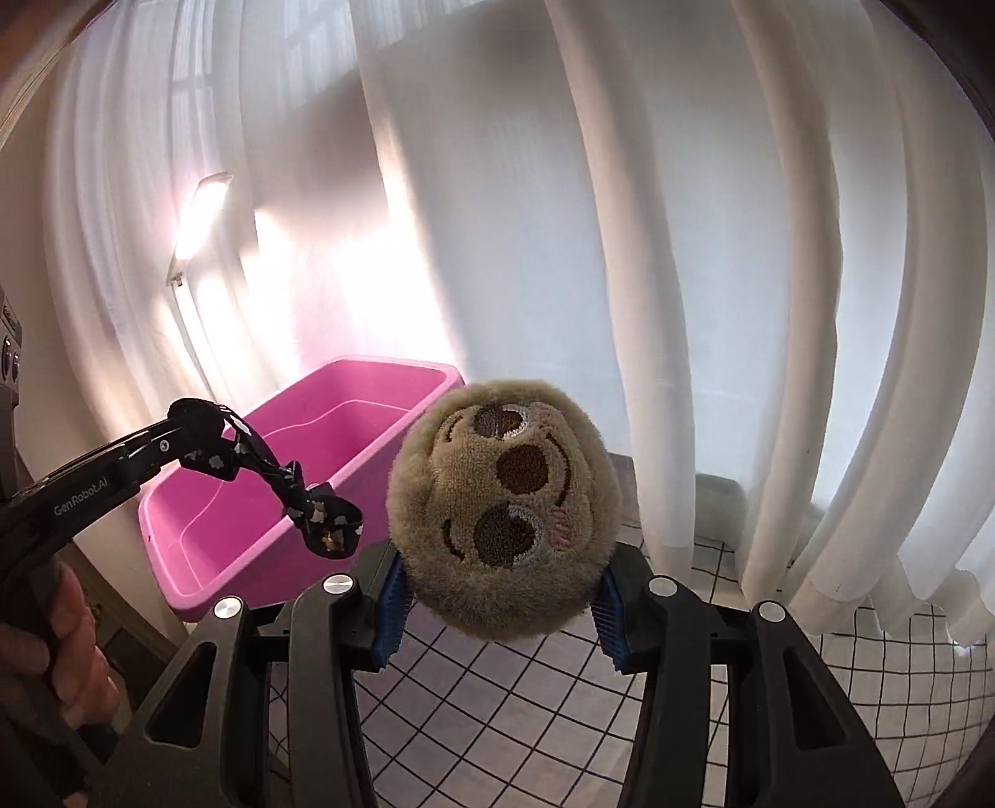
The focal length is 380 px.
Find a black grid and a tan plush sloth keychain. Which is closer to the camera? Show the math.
Black grid: at (528, 715), depth ≈ 25.7 cm
Tan plush sloth keychain: at (503, 522), depth ≈ 8.9 cm
Compare the depths: 8.9 < 25.7
Answer: tan plush sloth keychain
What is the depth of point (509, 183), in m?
0.304
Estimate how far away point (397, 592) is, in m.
0.085
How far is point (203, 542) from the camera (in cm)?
35.1
